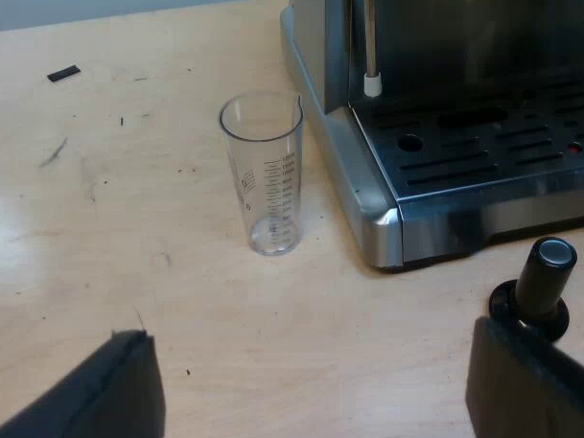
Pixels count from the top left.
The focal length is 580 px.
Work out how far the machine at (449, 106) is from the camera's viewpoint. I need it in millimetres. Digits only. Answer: 452
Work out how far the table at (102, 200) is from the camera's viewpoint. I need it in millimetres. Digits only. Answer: 475
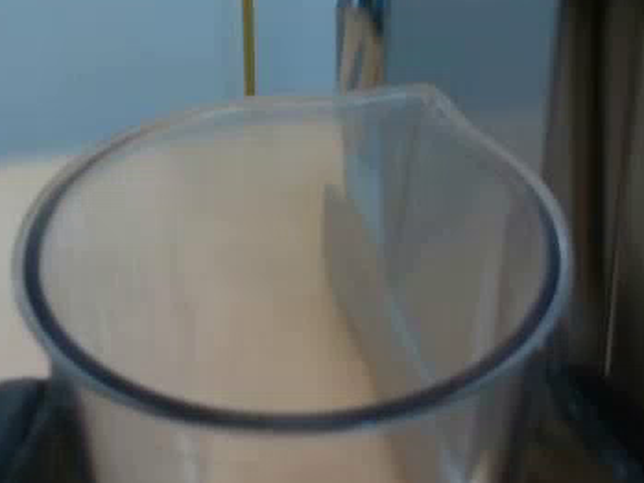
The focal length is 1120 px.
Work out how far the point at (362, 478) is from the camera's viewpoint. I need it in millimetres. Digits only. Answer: 94
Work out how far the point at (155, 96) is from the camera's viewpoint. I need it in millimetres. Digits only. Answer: 1008
